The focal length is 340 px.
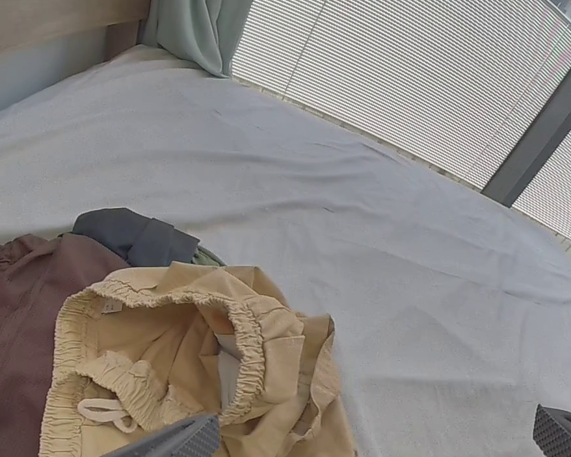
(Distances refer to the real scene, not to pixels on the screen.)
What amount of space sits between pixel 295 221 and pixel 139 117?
404 mm

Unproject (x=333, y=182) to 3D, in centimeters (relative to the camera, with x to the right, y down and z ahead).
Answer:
(11.4, -11.1, 80.2)

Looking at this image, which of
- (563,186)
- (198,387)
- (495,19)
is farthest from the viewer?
(563,186)

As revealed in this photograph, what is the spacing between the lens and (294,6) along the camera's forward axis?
104.2cm

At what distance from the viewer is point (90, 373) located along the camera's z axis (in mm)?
224

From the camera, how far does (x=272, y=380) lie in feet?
0.81

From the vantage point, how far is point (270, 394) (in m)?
0.24

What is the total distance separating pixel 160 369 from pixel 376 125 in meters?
1.22

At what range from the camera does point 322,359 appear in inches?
13.66

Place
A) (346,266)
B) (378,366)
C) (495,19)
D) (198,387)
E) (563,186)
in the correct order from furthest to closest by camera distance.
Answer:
(563,186) → (495,19) → (346,266) → (378,366) → (198,387)

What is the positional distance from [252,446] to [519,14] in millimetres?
1523

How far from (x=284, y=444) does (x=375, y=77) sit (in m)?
1.22

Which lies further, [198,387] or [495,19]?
[495,19]

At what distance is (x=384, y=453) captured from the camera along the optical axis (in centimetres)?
32.7

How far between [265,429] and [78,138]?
1.846 feet

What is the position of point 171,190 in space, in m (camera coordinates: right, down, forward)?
(-0.186, -0.061, 0.552)

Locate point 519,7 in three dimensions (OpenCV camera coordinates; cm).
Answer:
(82.8, -87.2, 94.0)

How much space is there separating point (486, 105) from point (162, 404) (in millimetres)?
1472

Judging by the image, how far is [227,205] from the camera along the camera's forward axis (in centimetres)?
57.7

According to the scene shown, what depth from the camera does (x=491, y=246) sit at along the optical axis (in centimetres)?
88.9

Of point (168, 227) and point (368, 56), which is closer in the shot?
point (168, 227)

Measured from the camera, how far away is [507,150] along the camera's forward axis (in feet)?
4.25

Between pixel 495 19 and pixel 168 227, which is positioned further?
pixel 495 19
